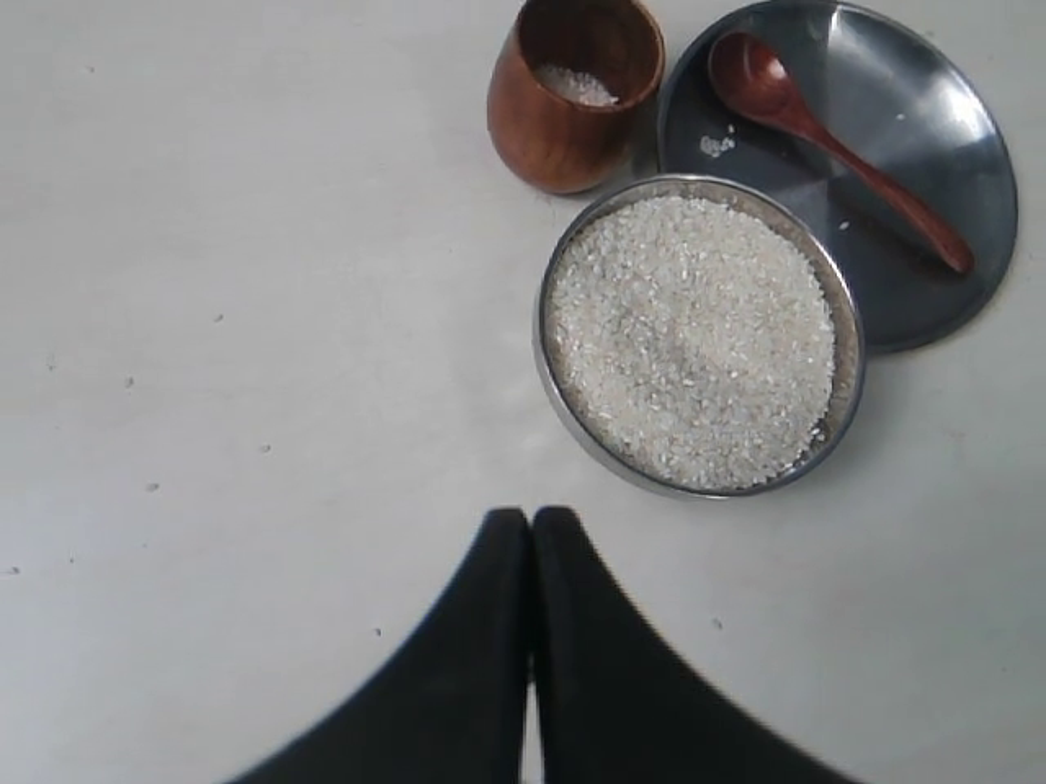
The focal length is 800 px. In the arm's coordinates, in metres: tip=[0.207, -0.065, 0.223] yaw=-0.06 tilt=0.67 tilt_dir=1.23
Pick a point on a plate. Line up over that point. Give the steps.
Plate: at (885, 90)
Going straight down, the gripper lands at: (404, 580)
Offset right in the picture ≈ 0.255 m
Offset up in the picture ≈ 0.266 m
Picture right, in the arm's axes = (cos(yaw), sin(yaw)) = (cos(-0.06), sin(-0.06)) = (0.998, -0.060)
Picture up, in the arm's axes = (-sin(yaw), cos(yaw)) = (0.060, 0.998)
Move = offset right × picture right + offset up × picture up = 0.255 × (0.998, -0.060) + 0.266 × (0.060, 0.998) = (0.270, 0.250) m
Goal = tip + move = (0.207, -0.065) + (0.270, 0.250) = (0.477, 0.185) m
Length of the move = √(0.270² + 0.250²) = 0.368 m
Lined up already (within 0.02 m)? 0.368 ≥ 0.02, so no
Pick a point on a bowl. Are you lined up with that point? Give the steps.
Bowl: at (692, 187)
Going straight down, the gripper lands at: (404, 580)
Offset right in the picture ≈ 0.112 m
Offset up in the picture ≈ 0.165 m
Picture right, in the arm's axes = (cos(yaw), sin(yaw)) = (cos(-0.06), sin(-0.06)) = (0.998, -0.060)
Picture up, in the arm's axes = (-sin(yaw), cos(yaw)) = (0.060, 0.998)
Move = offset right × picture right + offset up × picture up = 0.112 × (0.998, -0.060) + 0.165 × (0.060, 0.998) = (0.122, 0.158) m
Goal = tip + move = (0.207, -0.065) + (0.122, 0.158) = (0.329, 0.093) m
Length of the move = √(0.122² + 0.158²) = 0.200 m
Lined up (within 0.02 m)? 0.200 ≥ 0.02, so no
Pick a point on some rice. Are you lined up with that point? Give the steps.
Rice: at (688, 322)
Going straight down, the gripper lands at: (404, 580)
Offset right in the picture ≈ 0.111 m
Offset up in the picture ≈ 0.106 m
Picture right, in the arm's axes = (cos(yaw), sin(yaw)) = (cos(-0.06), sin(-0.06)) = (0.998, -0.060)
Picture up, in the arm's axes = (-sin(yaw), cos(yaw)) = (0.060, 0.998)
Move = offset right × picture right + offset up × picture up = 0.111 × (0.998, -0.060) + 0.106 × (0.060, 0.998) = (0.117, 0.099) m
Goal = tip + move = (0.207, -0.065) + (0.117, 0.099) = (0.324, 0.034) m
Length of the move = √(0.117² + 0.099²) = 0.153 m
Lined up (within 0.02 m)? 0.153 ≥ 0.02, so no
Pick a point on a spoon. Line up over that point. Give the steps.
Spoon: at (749, 77)
Going straight down, the gripper lands at: (404, 580)
Offset right in the picture ≈ 0.170 m
Offset up in the picture ≈ 0.259 m
Picture right, in the arm's axes = (cos(yaw), sin(yaw)) = (cos(-0.06), sin(-0.06)) = (0.998, -0.060)
Picture up, in the arm's axes = (-sin(yaw), cos(yaw)) = (0.060, 0.998)
Move = offset right × picture right + offset up × picture up = 0.170 × (0.998, -0.060) + 0.259 × (0.060, 0.998) = (0.185, 0.248) m
Goal = tip + move = (0.207, -0.065) + (0.185, 0.248) = (0.392, 0.183) m
Length of the move = √(0.185² + 0.248²) = 0.309 m
Lined up already (within 0.02 m)? 0.309 ≥ 0.02, so no
